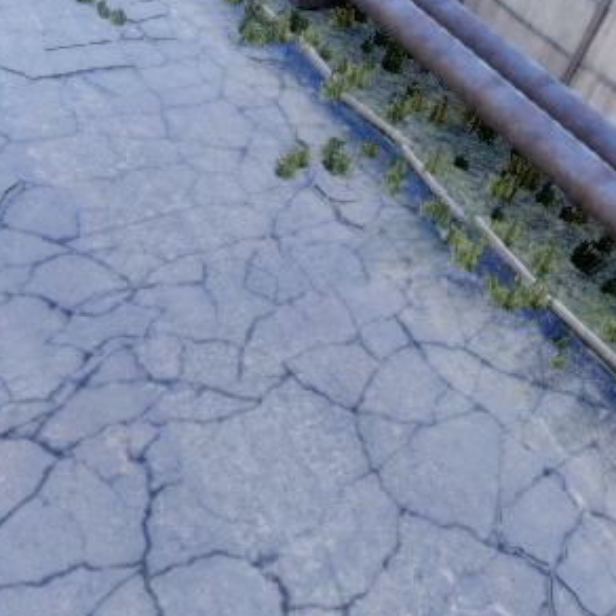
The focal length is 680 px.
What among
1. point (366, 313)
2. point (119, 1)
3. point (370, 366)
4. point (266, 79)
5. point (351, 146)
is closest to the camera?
point (370, 366)

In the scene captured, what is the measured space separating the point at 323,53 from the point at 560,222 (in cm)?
454

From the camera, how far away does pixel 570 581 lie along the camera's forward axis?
5395 millimetres

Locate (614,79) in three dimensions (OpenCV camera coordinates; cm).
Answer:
(484, -361, 996)

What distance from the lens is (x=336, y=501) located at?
555 centimetres

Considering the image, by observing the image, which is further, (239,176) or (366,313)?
(239,176)

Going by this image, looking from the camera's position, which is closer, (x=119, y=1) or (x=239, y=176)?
(x=239, y=176)

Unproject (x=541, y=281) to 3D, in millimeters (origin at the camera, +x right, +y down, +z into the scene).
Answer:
(2615, -303, 7266)

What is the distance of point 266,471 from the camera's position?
5621mm

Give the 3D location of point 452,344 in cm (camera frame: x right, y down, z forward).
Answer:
(153, 37, 695)

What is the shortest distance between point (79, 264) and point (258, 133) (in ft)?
10.4

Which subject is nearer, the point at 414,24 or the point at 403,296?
the point at 403,296

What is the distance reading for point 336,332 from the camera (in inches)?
266

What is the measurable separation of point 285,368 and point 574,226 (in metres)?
4.89

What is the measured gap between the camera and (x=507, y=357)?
6972 millimetres

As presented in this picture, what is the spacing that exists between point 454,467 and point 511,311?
228cm

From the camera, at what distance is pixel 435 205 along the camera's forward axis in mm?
8220

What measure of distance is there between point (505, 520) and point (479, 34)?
706 cm

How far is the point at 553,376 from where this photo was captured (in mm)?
6918

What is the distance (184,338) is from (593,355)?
14.4 ft

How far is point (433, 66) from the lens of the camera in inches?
359

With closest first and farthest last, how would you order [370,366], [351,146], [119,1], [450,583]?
[450,583]
[370,366]
[351,146]
[119,1]

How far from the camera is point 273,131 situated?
891cm
